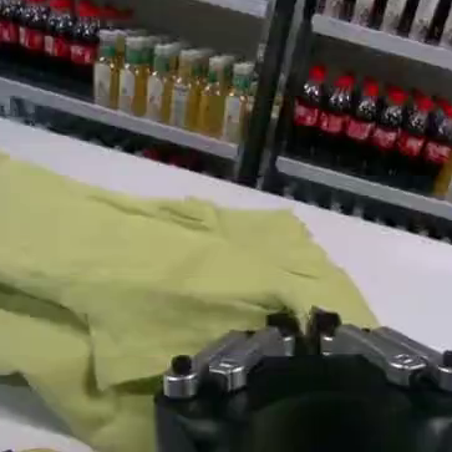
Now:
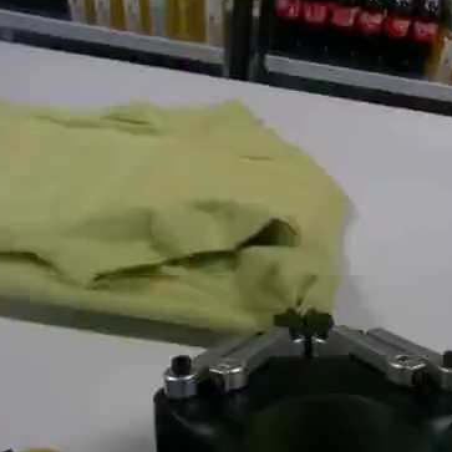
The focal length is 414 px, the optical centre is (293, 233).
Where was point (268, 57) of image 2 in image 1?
[280, 159]
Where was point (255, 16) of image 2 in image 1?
[273, 120]
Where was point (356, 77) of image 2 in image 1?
[366, 188]
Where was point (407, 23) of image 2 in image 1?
[420, 143]
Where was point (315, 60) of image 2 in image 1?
[327, 167]
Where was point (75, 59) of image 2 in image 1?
[83, 145]
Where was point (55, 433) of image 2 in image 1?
out of view
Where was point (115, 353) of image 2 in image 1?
out of view
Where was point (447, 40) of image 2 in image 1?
out of view
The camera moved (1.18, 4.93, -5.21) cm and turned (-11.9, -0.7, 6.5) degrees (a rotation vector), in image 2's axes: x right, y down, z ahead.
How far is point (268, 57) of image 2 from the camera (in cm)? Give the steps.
Match in image 1: (280, 159)
Lens distortion: small
Corrected for the turn = (280, 159) rotated by (11.9, 0.7, -6.5) degrees = (271, 68)
Parallax in y = 68 − 57 = 11 px
Pixels from centre = 68 − 233 = -165 px
Depth = (focal length × move down − pixels from centre × move ahead) / parallax = (414 × 4.93 − (-165) × (-5.21)) / 11 = (2041.02 − 859.65) / 11 = 1181.37 / 11 = 107.4 cm
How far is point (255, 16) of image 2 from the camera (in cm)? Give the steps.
Match in image 1: (273, 120)
Lens distortion: small
Corrected for the turn = (273, 120) rotated by (11.9, 0.7, -6.5) degrees = (258, 24)
Parallax in y = 24 − 16 = 8 px, too small to triangulate
Depth by eye ≈ 97.3 cm
